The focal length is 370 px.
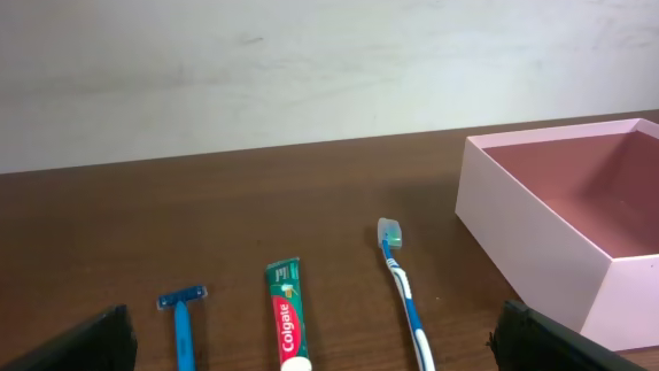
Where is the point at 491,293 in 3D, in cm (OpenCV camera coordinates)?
(13.7, 9.1, 31.7)

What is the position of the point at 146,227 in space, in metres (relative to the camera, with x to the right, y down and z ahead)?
(-0.216, 0.050, 0.431)

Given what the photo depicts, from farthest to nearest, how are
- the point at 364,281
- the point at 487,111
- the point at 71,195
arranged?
the point at 487,111 > the point at 71,195 > the point at 364,281

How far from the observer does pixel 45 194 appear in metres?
0.52

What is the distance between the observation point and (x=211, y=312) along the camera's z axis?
0.31 metres

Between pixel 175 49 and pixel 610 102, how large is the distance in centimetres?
72.1

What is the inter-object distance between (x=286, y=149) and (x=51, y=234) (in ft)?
1.11

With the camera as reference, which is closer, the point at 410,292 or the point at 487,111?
the point at 410,292

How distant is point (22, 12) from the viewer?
0.50 metres

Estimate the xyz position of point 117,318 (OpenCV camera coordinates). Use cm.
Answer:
(-5.0, 3.2, 8.6)

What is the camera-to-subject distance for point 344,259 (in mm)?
364

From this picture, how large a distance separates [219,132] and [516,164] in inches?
17.39

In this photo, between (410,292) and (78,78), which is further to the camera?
(78,78)

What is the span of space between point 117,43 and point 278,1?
0.24m

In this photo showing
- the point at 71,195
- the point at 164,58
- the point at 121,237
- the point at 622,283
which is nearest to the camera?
the point at 622,283

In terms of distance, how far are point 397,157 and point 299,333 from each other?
1.133 ft

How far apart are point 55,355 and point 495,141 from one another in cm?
39.4

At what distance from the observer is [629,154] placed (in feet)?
1.33

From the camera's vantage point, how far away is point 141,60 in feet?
1.80

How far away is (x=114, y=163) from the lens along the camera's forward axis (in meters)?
0.61

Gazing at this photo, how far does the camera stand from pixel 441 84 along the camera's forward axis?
611mm

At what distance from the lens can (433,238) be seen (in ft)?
1.26

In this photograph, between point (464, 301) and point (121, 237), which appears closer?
point (464, 301)
